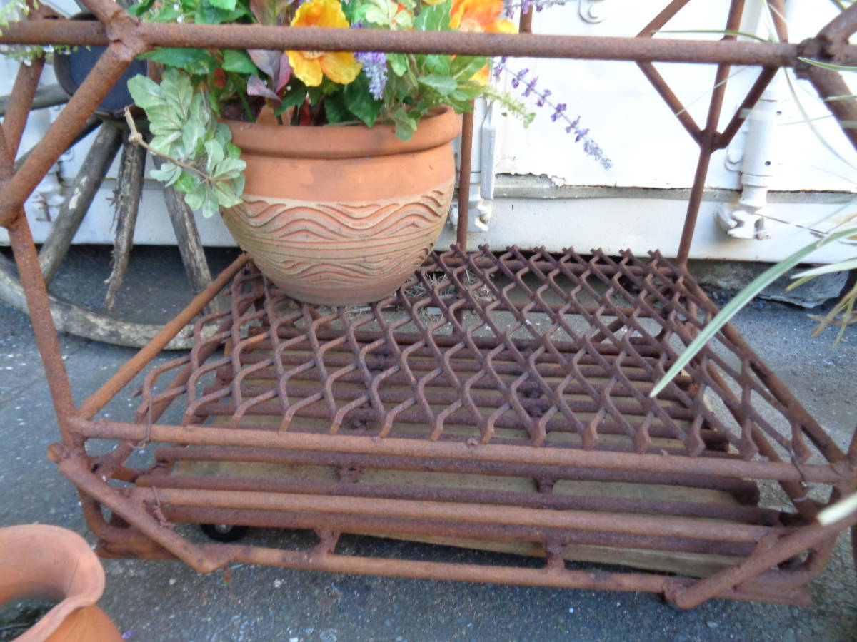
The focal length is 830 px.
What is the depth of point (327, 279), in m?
1.109
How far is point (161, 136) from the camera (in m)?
0.966
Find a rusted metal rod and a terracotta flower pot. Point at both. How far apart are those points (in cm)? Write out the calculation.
Rusted metal rod: at (453, 453), depth ~ 94.4 cm
Terracotta flower pot: at (342, 205), depth ~ 103.2 cm
Gap across the image ~ 32.6 cm
Depth gap = 103.2 - 94.4 = 8.8 cm
Distance = sqrt(gap across the image**2 + depth gap**2) = sqrt(32.6**2 + 8.8**2) = 33.8 cm
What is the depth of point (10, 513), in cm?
128.0
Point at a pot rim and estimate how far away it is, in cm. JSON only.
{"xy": [343, 138], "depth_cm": 100.1}
